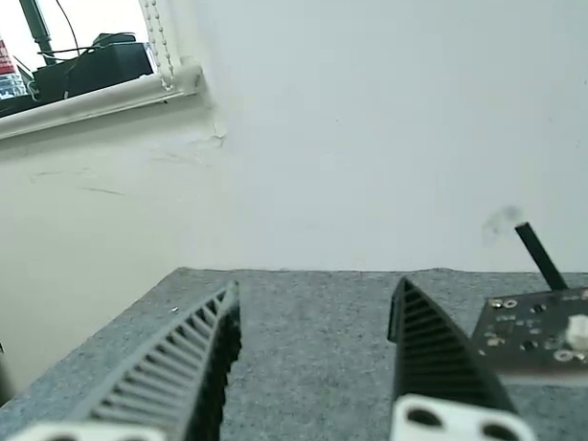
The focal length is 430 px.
Prompt: Need depth of the surface at (257, 429) from the camera. Answer in cm. Roughly is fine. Just the number.
Response: 31

Prompt: Which is farther from the spot the photo was taken from, the surface at (436, 13) or the surface at (19, 372)?
Response: surface at (19, 372)

Prompt: The surface at (514, 117) and the surface at (268, 220): which one is nearer to the camera?
Response: surface at (514, 117)

